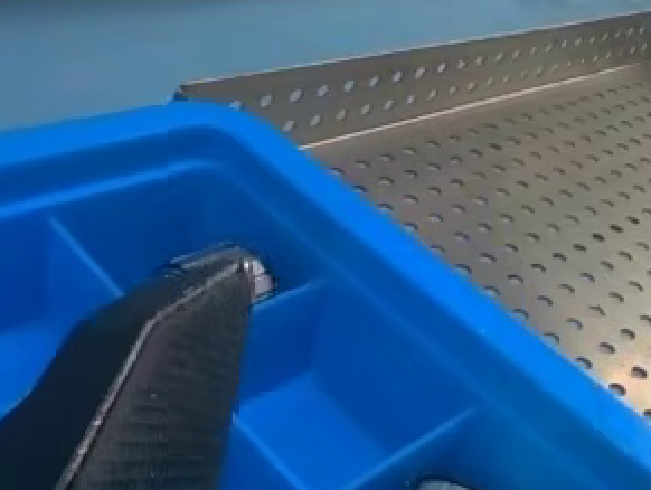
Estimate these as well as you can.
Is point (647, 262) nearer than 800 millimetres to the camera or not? yes
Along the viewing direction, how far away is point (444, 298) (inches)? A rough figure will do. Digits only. 9
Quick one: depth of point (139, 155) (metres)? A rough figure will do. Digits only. 0.26
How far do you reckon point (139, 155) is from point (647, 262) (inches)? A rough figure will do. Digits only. 8
